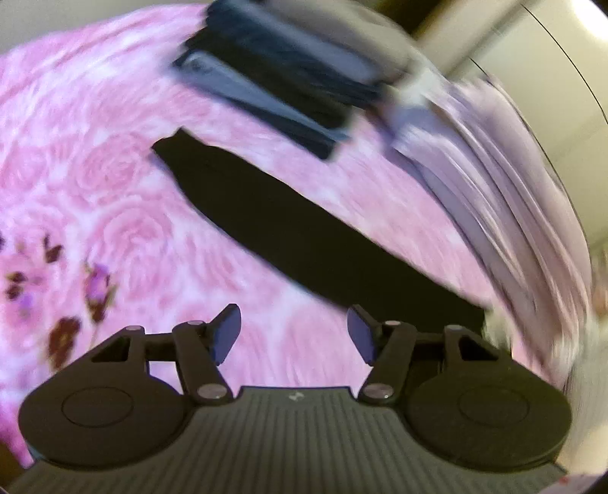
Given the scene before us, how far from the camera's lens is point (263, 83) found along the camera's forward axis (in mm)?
367

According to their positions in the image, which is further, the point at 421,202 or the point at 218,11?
the point at 421,202

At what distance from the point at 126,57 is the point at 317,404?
1.724 ft

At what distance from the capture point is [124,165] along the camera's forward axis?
0.275 metres

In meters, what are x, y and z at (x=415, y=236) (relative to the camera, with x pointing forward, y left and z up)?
(0.488, -0.219, 0.005)

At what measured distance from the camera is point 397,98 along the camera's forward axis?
1.712 feet

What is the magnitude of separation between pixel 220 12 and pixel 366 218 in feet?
1.311

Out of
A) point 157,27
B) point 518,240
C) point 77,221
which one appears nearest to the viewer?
point 77,221

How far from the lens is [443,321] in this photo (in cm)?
41.6

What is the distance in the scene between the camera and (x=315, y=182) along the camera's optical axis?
42.3 centimetres

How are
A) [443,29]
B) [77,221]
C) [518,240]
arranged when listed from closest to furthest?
1. [77,221]
2. [518,240]
3. [443,29]

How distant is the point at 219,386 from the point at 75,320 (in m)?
0.224

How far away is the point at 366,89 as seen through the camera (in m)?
0.357

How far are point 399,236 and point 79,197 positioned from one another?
47.4 centimetres

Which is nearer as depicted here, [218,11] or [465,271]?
[218,11]

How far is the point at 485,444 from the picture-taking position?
0.034 metres

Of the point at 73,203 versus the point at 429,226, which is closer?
the point at 73,203

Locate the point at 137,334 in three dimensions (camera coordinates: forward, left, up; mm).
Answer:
(83, 56, -33)

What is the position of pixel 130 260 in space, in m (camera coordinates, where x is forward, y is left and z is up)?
(0.242, 0.164, -0.021)

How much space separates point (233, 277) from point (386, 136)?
487mm

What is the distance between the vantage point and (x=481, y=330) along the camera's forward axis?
1.468ft

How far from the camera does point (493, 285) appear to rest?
57.5 cm

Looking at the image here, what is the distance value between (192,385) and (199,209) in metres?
0.269
